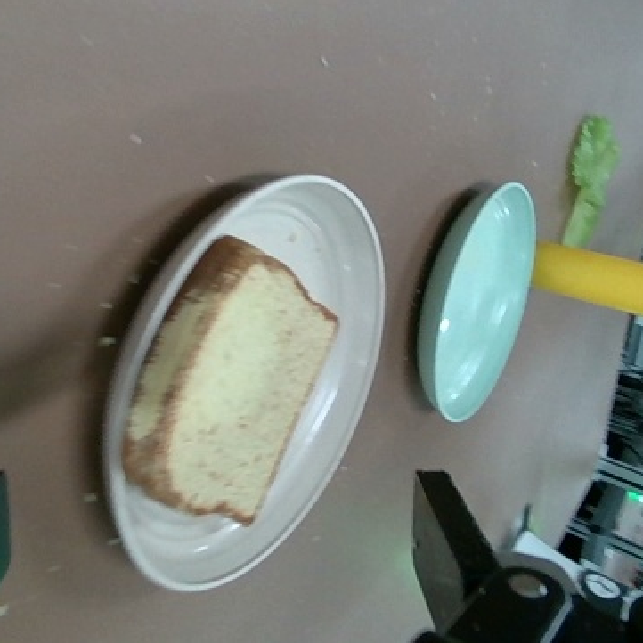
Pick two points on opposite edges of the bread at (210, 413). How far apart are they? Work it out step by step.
Actual size ≈ 10.2 cm
Edge pixels: (170, 504), (279, 262)
Size in the image = √((279 - 170)² + (504 - 262)²) = 265 px
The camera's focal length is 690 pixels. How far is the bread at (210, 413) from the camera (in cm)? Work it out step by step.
Distance = focal length · actual size / size in the image = 690 · 10.2 / 265 = 26.6 cm
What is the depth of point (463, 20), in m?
0.470
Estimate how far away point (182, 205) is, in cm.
29.2
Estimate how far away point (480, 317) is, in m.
0.610
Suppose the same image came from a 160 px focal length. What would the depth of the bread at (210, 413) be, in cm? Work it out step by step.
Distance = focal length · actual size / size in the image = 160 · 10.2 / 265 = 6.2 cm
